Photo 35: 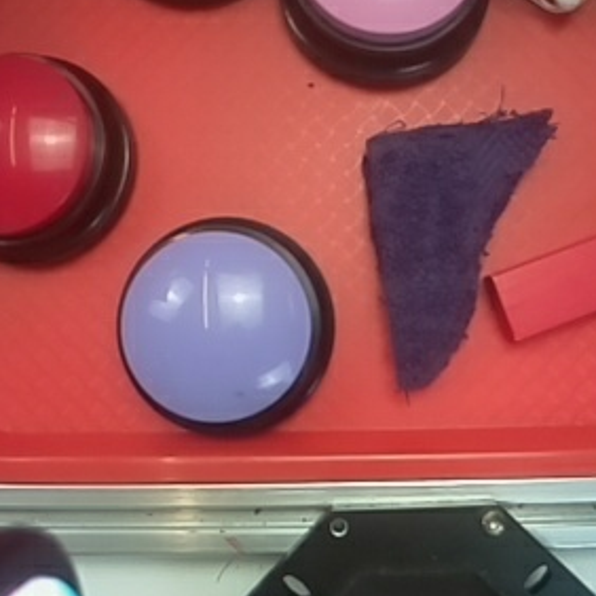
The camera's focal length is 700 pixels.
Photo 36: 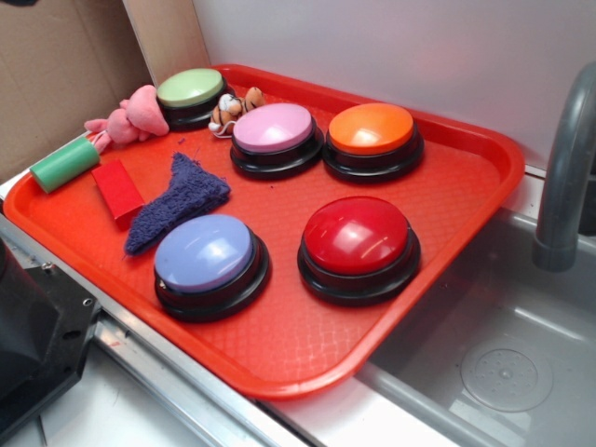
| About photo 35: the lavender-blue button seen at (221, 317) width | 8.0 centimetres |
